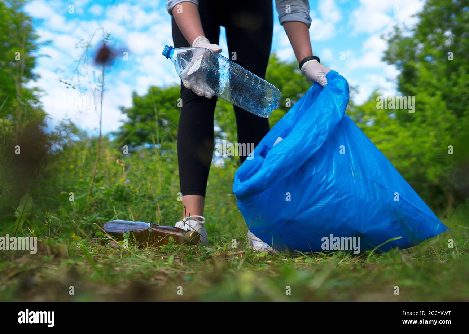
<question>The white latex glove at x=197, y=68 is how far from the camera?
a) 2.56 metres b) 1.40 metres c) 4.69 metres</question>
<answer>b)</answer>
<question>How far is the brown glass bottle at x=149, y=233 from where the picture was taken?
a) 0.96 metres b) 1.45 metres c) 0.64 metres</question>
<answer>b)</answer>
<question>Check: the white sneaker at x=194, y=226 nearer than 3 metres to camera?
a) Yes b) No</question>
<answer>a)</answer>
<question>Looking at this photo, what's the depth of the blue plastic garbage bag at x=327, y=183?
a) 0.64 metres b) 2.78 metres c) 1.33 metres</question>
<answer>c)</answer>
